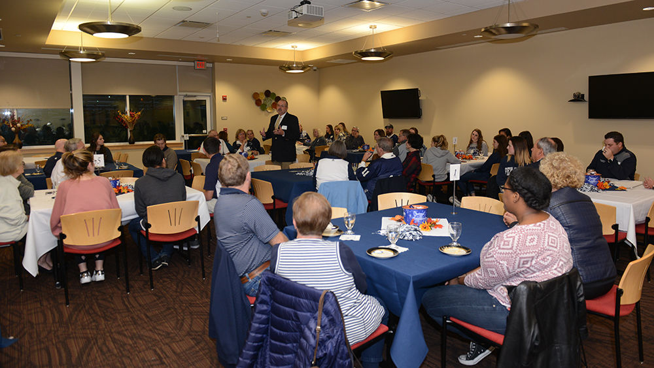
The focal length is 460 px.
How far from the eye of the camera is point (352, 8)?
7445 mm

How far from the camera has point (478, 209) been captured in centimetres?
414

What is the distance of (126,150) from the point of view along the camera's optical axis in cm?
1198

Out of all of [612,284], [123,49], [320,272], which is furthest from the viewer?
[123,49]

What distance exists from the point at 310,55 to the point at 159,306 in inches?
369

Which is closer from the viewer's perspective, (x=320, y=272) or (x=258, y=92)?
(x=320, y=272)

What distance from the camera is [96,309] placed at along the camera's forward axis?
3857 millimetres

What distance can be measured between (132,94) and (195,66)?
1.79 m

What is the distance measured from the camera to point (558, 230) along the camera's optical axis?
228cm

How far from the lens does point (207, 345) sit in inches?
128

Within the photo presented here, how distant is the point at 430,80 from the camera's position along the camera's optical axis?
1079 centimetres

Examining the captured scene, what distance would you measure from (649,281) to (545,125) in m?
4.91

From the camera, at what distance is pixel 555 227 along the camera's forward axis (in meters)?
2.28

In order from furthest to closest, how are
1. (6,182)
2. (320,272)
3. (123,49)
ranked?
(123,49)
(6,182)
(320,272)

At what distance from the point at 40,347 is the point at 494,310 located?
3080 mm

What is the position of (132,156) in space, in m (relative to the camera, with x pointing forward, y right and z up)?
(12.12, -5.17, 0.73)

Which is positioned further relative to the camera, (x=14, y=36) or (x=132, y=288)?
(x=14, y=36)

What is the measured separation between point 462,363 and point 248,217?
1665 mm

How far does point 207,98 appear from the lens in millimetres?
13070

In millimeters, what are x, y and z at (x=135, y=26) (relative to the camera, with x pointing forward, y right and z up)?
(5059, -2130, 1749)

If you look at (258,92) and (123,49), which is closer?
(123,49)

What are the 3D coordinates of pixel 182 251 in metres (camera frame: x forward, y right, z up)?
(5.36, -1.70, -0.80)

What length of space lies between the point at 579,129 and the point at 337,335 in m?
7.86
